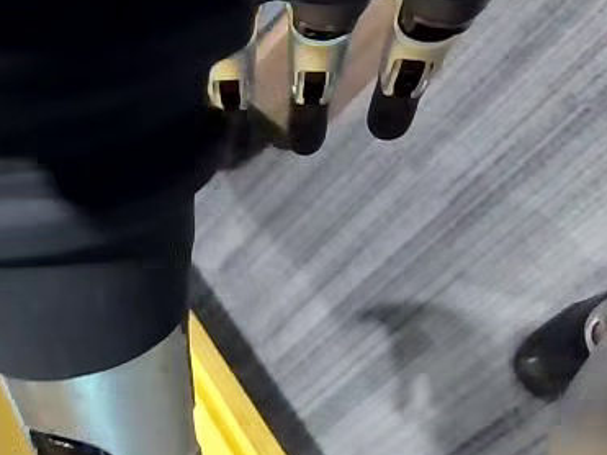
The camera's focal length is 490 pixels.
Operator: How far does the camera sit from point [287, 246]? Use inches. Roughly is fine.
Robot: Looks like 28 inches.
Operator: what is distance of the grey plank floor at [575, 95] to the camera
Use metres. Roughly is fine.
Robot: Roughly 0.61 metres from the viewpoint.
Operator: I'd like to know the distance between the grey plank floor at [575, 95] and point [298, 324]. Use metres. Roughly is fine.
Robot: Roughly 0.42 metres.
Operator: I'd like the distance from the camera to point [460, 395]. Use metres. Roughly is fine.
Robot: Maybe 0.60 metres.
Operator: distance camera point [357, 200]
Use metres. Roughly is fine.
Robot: 0.68 metres or so.
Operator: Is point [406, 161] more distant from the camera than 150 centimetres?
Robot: no
